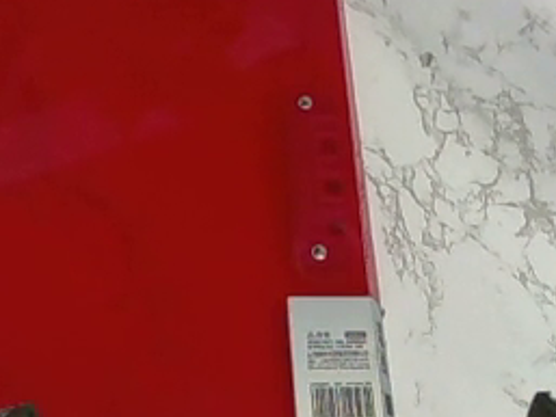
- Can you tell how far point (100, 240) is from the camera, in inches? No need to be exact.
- Point (100, 240) is at a depth of 16 inches.
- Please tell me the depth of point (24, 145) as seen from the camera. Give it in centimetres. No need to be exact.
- The camera is separated from point (24, 145) by 41 centimetres.
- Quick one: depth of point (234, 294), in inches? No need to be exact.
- From the lens, point (234, 294) is about 16 inches away.
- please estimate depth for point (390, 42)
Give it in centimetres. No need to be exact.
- Point (390, 42) sits 51 centimetres from the camera.
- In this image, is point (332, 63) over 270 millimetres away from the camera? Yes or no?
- yes
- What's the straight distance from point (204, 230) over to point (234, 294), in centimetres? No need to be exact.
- From point (204, 230) to point (234, 294) it is 4 centimetres.
